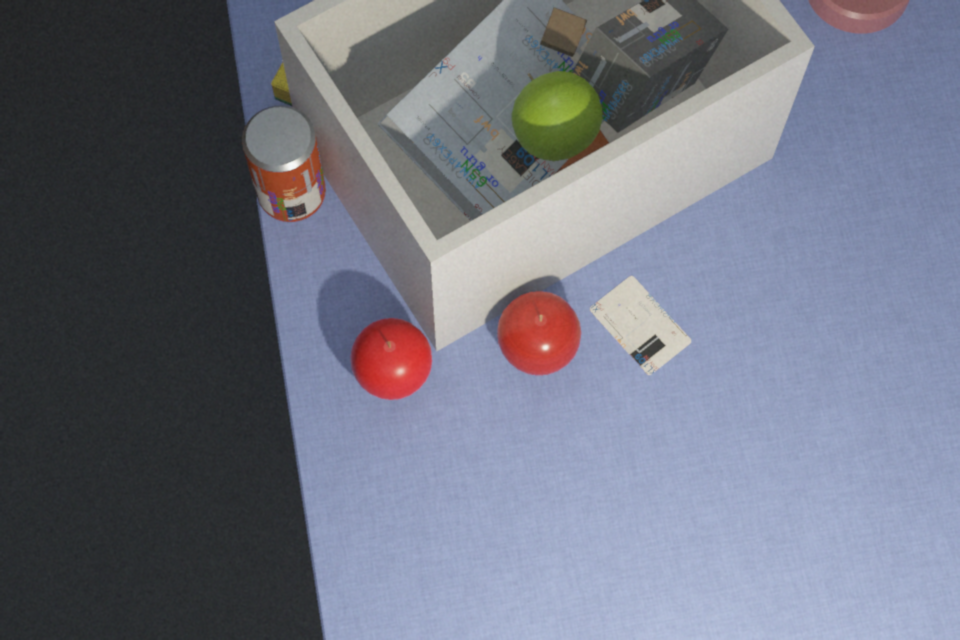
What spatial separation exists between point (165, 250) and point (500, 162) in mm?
1106

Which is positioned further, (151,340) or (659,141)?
(151,340)

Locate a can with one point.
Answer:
(284, 163)

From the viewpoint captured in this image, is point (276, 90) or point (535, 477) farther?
point (276, 90)

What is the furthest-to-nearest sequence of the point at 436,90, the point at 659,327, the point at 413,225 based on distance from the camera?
the point at 659,327 → the point at 436,90 → the point at 413,225

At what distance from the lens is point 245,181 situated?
2547 millimetres

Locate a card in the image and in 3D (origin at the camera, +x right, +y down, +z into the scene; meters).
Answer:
(640, 325), at (0.150, 0.005, 1.606)

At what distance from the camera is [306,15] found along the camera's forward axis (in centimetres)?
146.9

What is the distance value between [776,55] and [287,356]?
20.49 inches

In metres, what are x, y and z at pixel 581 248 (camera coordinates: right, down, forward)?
(0.093, -0.066, 1.577)

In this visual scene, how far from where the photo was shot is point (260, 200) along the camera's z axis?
162.1cm

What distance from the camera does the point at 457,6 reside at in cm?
159.6

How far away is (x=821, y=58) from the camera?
5.593 ft

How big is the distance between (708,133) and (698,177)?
0.095 metres

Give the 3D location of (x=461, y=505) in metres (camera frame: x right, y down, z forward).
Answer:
(-0.017, 0.167, 1.547)

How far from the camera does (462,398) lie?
62.29 inches

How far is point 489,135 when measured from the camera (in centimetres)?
151.3

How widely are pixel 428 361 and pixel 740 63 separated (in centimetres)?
39.8

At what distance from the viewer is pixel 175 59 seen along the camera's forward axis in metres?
2.617
